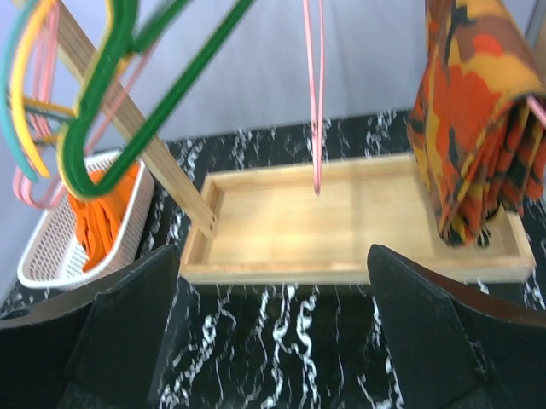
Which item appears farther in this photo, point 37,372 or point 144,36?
point 144,36

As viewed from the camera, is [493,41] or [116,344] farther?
[493,41]

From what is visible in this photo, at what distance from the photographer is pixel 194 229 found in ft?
2.17

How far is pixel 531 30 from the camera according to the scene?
23.13 inches

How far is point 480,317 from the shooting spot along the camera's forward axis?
70 mm

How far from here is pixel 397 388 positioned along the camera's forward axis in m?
0.46

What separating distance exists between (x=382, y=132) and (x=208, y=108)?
0.43 m

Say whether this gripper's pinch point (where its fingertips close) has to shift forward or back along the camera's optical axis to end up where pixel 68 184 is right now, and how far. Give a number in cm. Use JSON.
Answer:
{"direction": "forward", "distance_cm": 14.7}

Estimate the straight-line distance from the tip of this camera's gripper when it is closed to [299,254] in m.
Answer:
0.48

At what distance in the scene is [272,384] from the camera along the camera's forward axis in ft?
1.66

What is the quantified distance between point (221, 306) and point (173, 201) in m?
0.31

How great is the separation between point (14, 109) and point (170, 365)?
0.46 meters

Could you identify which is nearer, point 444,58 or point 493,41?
point 493,41

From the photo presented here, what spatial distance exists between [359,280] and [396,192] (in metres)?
0.20

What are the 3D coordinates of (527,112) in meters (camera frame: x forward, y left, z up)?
(0.269, -0.205, 0.078)

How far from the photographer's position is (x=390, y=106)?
782mm

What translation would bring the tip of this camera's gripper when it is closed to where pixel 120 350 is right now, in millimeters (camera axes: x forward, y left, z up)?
(-56, 42, -21)

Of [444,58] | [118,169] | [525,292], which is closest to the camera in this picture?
[118,169]

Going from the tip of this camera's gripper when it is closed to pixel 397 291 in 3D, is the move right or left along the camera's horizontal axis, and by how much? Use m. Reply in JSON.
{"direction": "right", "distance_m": 0.043}

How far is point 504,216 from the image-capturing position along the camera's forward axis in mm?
515

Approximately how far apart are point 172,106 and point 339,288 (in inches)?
15.29

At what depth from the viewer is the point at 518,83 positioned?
25.9cm

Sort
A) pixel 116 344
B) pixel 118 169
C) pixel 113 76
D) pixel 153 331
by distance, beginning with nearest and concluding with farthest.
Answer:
pixel 116 344
pixel 153 331
pixel 113 76
pixel 118 169

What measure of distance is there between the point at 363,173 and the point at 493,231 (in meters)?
0.25

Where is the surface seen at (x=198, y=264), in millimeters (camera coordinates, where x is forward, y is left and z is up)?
(644, 150, -109)

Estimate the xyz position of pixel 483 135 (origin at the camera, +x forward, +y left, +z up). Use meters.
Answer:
(0.289, -0.181, 0.063)

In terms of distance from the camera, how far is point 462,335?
0.246ft
